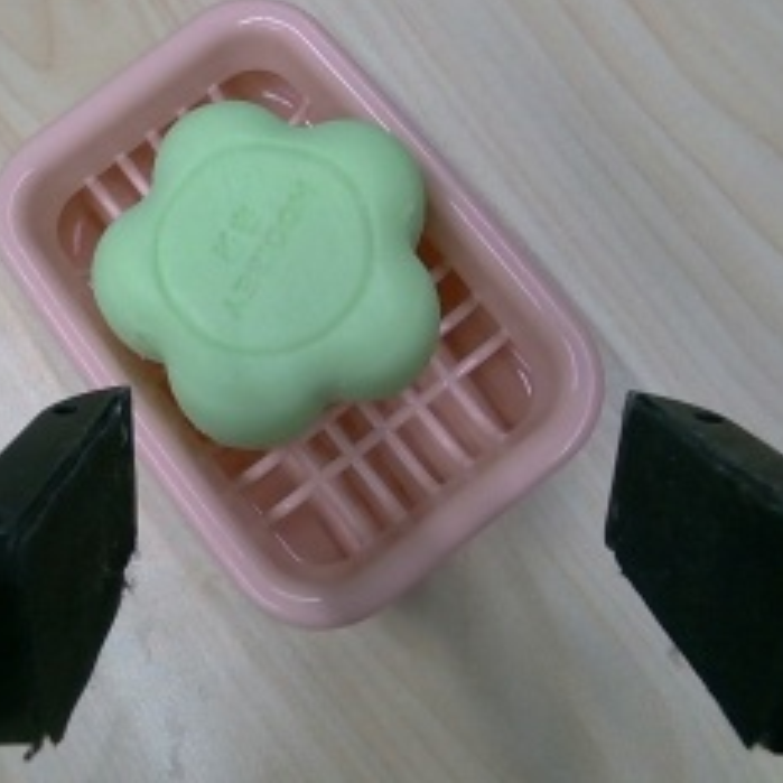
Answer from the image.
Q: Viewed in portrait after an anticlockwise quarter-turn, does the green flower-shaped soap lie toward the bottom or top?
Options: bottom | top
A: bottom
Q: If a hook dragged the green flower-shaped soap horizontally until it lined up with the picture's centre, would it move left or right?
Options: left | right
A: right
